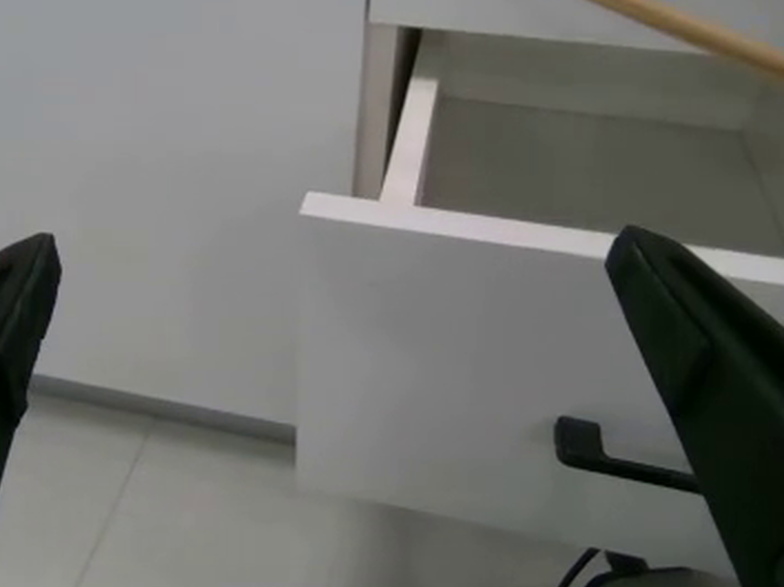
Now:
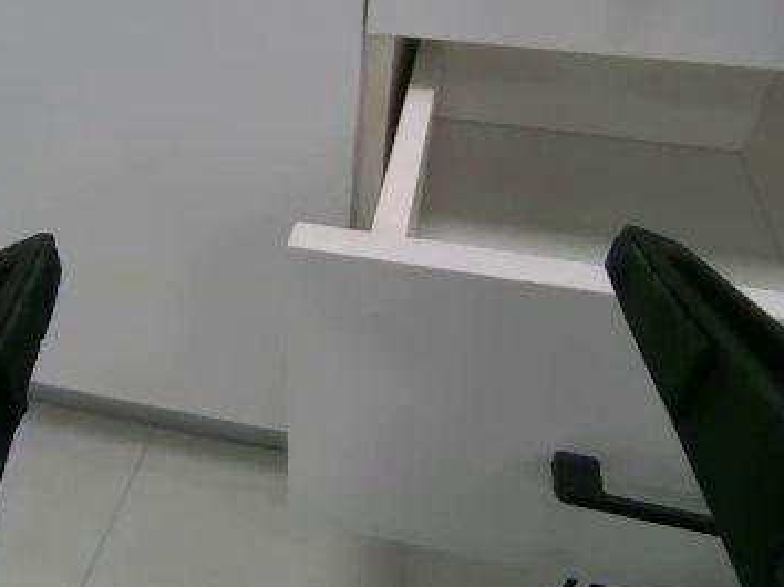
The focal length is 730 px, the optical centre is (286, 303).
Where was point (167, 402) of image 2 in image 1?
[167, 391]
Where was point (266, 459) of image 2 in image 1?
[266, 450]
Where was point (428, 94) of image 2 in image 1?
[431, 84]
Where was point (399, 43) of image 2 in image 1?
[402, 33]
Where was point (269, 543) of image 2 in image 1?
[270, 531]
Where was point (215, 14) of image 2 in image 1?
[214, 1]
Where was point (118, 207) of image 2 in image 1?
[116, 197]
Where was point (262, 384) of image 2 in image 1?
[262, 373]
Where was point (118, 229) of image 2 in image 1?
[117, 219]
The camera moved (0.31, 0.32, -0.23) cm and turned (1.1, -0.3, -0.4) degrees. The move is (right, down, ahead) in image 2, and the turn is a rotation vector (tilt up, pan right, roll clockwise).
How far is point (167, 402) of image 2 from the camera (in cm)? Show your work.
Match in image 1: (167, 391)
Lens distortion: small
Corrected for the turn = (167, 391) rotated by (-1.1, 0.3, 0.4) degrees = (170, 404)
Parallax in x = 170 − 167 = 3 px, too small to triangulate
Depth ≈ 74.0 cm
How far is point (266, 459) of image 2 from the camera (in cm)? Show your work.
Match in image 1: (266, 450)
Lens distortion: small
Corrected for the turn = (266, 450) rotated by (-1.1, 0.3, 0.4) degrees = (269, 464)
Parallax in y = 464 − 459 = 5 px, too small to triangulate
Depth ≈ 82.1 cm
